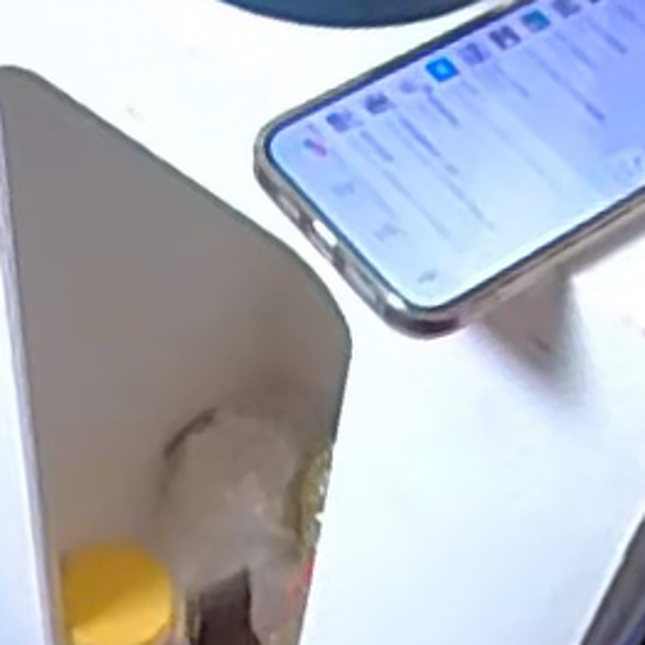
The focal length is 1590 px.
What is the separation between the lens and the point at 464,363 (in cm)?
48.5

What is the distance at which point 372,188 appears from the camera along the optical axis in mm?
429

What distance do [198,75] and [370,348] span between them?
1.356 feet

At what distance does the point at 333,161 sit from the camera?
431 millimetres

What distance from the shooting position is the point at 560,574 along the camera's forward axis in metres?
0.53

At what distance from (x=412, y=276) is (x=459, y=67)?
79 mm

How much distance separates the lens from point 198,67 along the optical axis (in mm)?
886

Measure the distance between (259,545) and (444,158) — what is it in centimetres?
55.0

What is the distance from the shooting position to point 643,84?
1.512 ft

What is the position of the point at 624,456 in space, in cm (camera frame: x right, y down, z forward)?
(8.9, 3.9, 46.8)

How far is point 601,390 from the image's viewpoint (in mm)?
453

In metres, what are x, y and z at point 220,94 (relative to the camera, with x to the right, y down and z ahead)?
(-0.058, -0.130, 0.906)

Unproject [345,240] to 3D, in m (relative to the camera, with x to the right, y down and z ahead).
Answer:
(0.006, -0.022, 0.415)

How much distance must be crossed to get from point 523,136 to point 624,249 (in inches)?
1.70

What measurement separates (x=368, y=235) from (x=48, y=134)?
19.7 cm

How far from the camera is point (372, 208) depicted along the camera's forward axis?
1.396ft

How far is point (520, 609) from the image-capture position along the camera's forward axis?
1.855 ft

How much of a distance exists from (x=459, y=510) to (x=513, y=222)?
153 mm
